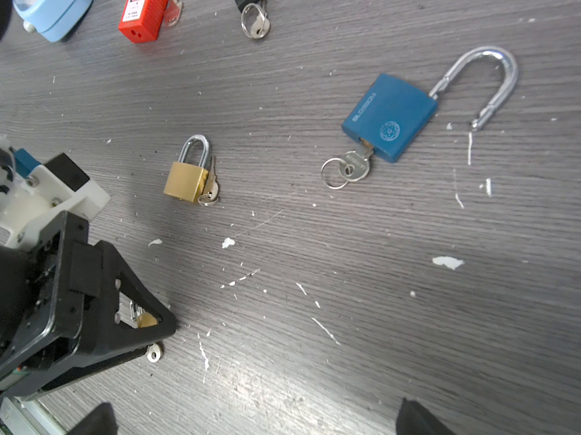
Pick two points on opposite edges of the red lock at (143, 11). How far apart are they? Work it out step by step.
Physical size ≈ 3.9 cm
Edge pixels: (125, 6), (162, 17)
Apparent size = sqrt((162 - 125)^2 + (17 - 6)^2) = 39 px
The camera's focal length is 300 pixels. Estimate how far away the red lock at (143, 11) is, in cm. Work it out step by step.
Distance = focal length * physical size / apparent size = 300 * 3.9 / 39 = 30.0 cm
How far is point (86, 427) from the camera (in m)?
0.08
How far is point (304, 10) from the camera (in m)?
0.22
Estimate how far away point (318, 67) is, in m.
0.20
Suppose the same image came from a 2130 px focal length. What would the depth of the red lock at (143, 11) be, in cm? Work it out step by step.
Distance = focal length * physical size / apparent size = 2130 * 3.9 / 39 = 213.0 cm
